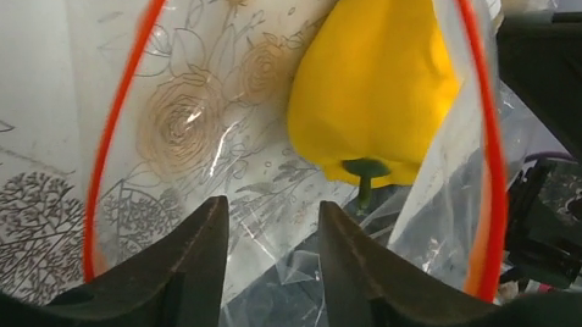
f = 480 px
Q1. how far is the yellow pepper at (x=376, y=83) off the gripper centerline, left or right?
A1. 0.042 m right

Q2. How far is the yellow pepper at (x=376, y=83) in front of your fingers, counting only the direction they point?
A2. about 0.064 m

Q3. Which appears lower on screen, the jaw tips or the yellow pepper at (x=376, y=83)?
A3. the jaw tips

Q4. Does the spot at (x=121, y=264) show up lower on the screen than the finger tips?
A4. yes

